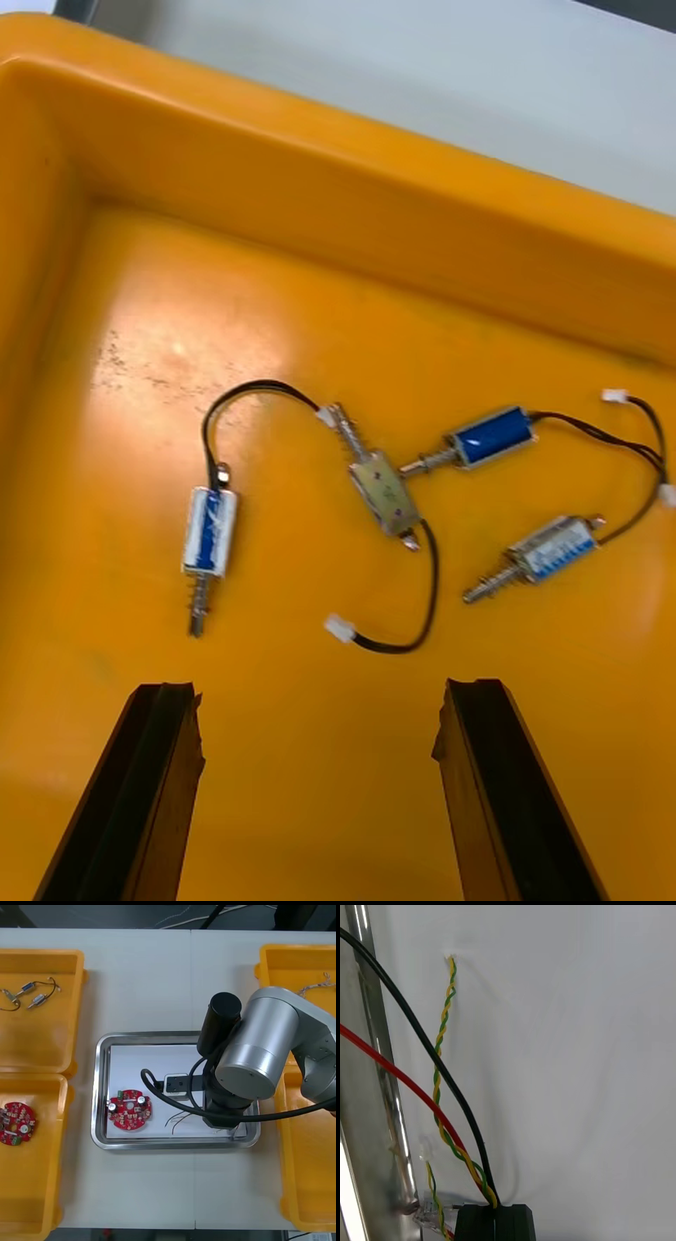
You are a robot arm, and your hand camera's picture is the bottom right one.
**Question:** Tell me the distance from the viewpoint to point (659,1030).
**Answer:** Looks like 13.3cm.

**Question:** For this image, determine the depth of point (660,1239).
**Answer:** I'd say 17.0cm.

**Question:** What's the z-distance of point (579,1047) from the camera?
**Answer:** It's about 13.9cm away.

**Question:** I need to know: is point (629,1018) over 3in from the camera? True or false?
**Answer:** True

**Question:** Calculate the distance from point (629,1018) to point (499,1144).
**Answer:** Close to 8.3cm.

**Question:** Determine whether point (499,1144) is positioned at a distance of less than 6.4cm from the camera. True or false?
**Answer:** False

